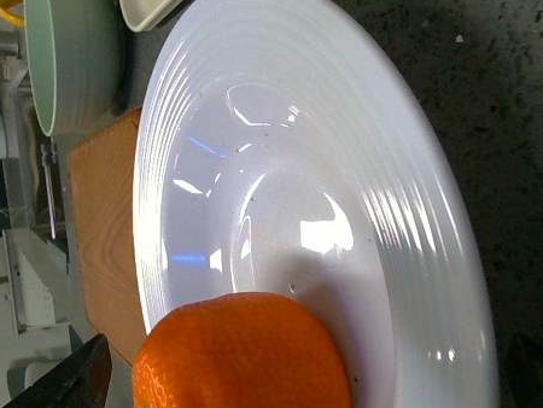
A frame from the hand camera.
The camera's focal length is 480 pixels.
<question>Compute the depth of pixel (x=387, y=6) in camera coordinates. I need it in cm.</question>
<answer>It's 14.6 cm away.</answer>
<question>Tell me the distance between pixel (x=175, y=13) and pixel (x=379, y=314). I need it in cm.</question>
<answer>Close to 21.3 cm.</answer>
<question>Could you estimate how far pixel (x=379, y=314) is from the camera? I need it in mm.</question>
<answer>Close to 152 mm.</answer>
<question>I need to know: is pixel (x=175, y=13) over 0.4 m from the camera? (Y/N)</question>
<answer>N</answer>
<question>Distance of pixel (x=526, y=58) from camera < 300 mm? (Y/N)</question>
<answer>Y</answer>
